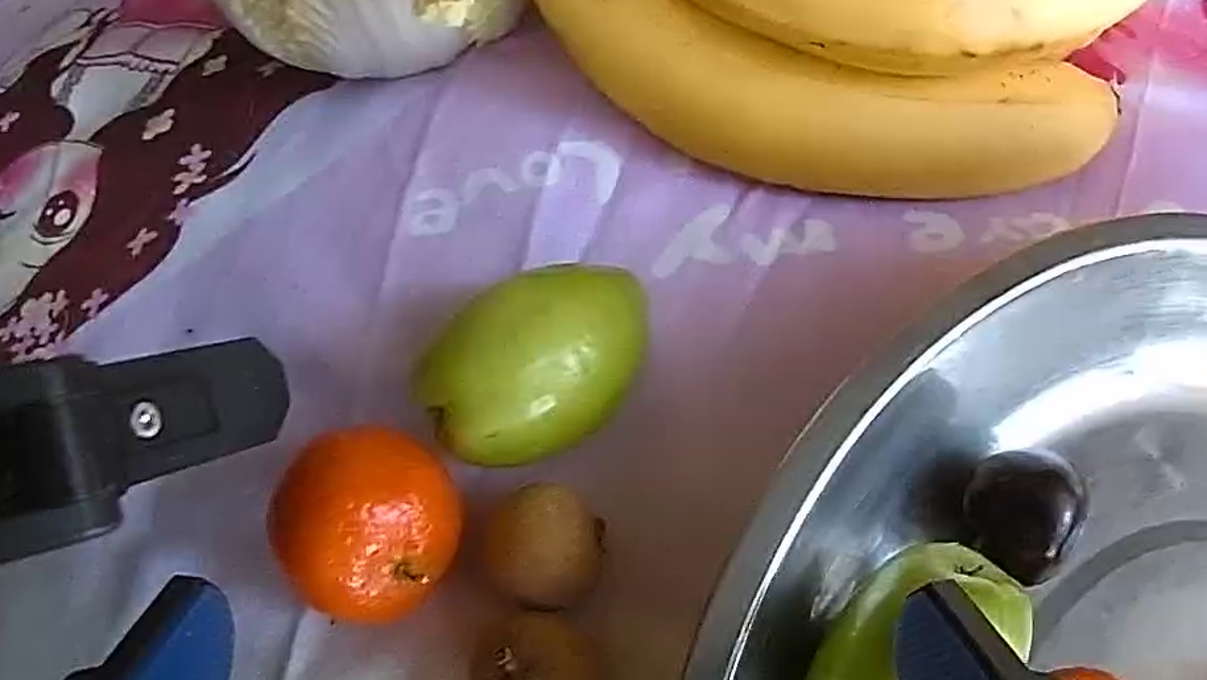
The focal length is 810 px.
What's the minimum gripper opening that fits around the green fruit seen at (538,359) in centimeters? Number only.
5
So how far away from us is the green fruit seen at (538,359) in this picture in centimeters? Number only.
15
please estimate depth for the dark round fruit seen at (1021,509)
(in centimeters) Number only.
13
